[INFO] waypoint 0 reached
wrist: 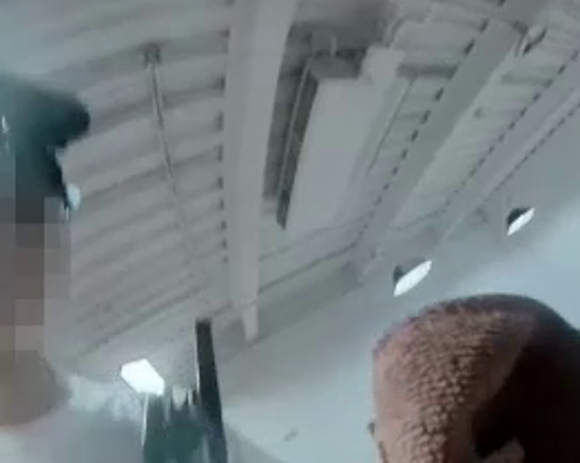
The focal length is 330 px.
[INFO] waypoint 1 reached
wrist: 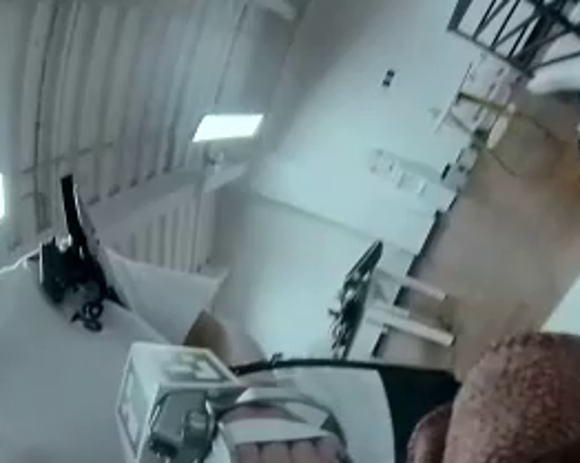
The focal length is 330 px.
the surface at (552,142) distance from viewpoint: 6.4 feet.
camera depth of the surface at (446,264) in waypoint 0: 17.2 feet.
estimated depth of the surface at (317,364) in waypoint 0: 14.2 feet.
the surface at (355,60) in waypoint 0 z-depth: 6.6 feet.
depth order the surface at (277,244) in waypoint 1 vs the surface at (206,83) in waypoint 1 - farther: The surface at (277,244) in waypoint 1.
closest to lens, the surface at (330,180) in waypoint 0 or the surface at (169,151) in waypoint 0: The surface at (169,151) in waypoint 0.
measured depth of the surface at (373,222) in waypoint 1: 13.7 feet.
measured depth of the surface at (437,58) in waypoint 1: 12.0 feet.
